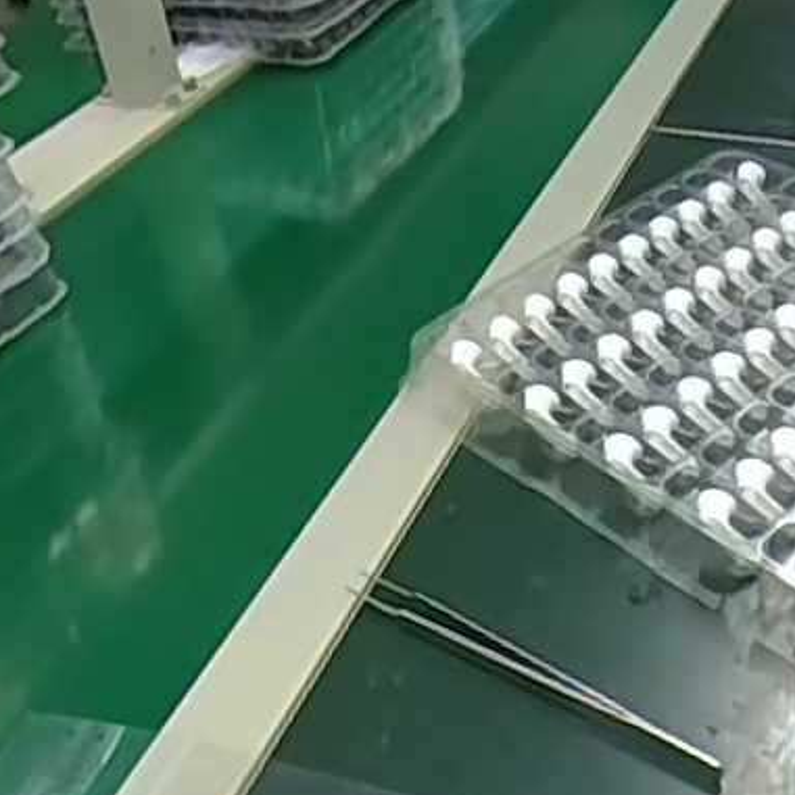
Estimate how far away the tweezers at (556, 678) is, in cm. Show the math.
Edges: (366, 583), (723, 767)
Actual size across the view ~ 14.5 cm
Apparent size = sqrt((723 - 366)**2 + (767 - 583)**2) = 402 px
Focal length ~ 1160 px
Depth = focal length * actual size / apparent size = 1160 * 14.5 / 402 = 41.8 cm
